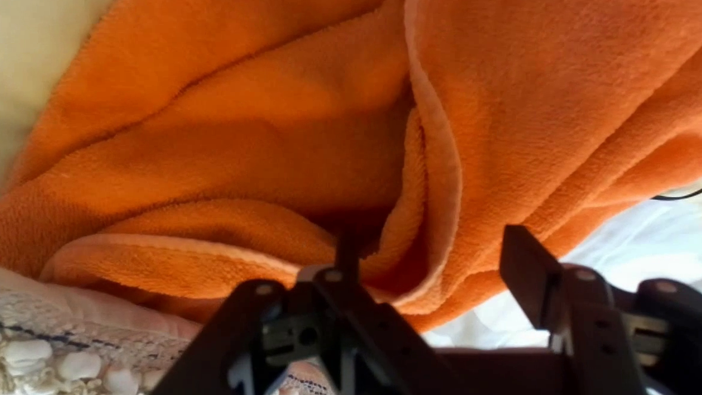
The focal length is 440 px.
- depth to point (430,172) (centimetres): 18.9
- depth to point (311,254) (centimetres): 18.3
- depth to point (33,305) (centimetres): 17.3
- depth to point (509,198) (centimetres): 19.3
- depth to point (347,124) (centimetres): 21.4
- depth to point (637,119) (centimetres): 19.2
